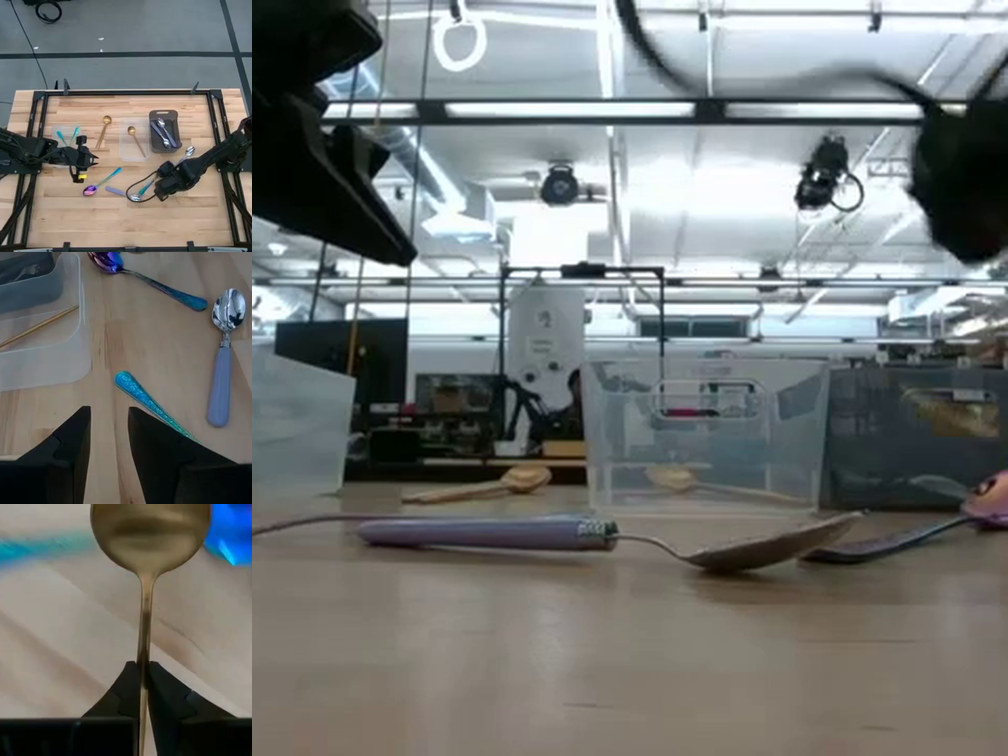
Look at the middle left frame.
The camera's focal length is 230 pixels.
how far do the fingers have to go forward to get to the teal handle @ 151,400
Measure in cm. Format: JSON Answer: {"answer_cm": 12.0}
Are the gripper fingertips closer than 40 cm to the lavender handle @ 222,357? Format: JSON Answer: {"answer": true}
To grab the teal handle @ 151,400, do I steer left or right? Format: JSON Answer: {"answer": "right"}
